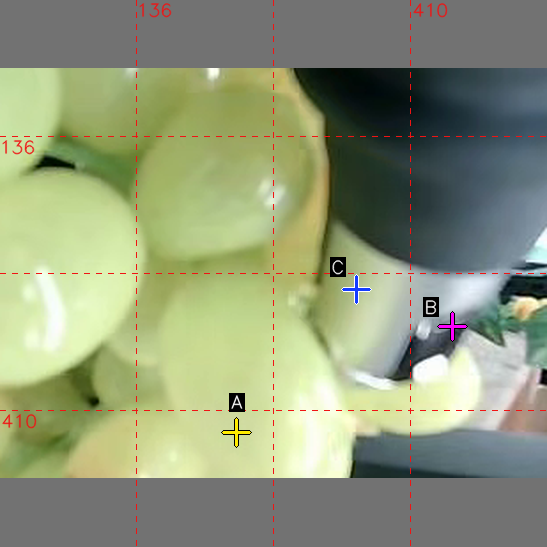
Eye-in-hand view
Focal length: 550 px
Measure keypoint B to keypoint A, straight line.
1.3 inches
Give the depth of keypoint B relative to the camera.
3.2 inches
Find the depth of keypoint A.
3.0 inches
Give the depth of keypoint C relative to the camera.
3.1 inches
